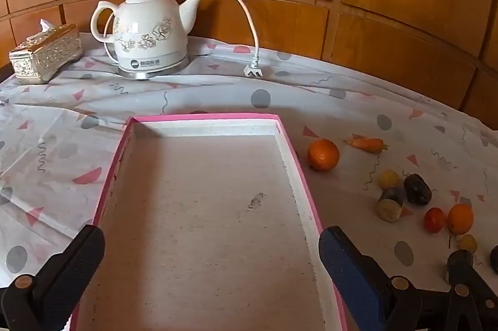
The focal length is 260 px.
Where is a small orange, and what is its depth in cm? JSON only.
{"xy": [323, 153], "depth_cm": 26.8}
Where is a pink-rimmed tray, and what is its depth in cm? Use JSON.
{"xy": [212, 298], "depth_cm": 17.4}
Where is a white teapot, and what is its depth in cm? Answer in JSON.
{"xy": [151, 26], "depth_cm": 40.5}
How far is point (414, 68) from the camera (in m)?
0.401
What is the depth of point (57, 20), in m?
0.638
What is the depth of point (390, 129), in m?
0.353
